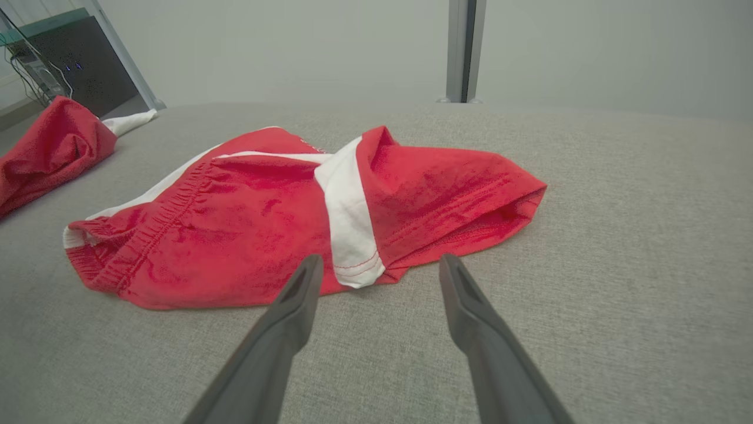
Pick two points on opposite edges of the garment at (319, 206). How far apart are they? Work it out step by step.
Real size ≈ 34.8 cm
Edge pixels: (64, 247), (529, 174)
Size in the image = sqrt((529 - 64)^2 + (247 - 174)^2) = 471 px
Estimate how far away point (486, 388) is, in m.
0.07
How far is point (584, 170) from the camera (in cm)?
24.0
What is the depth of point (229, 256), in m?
0.19
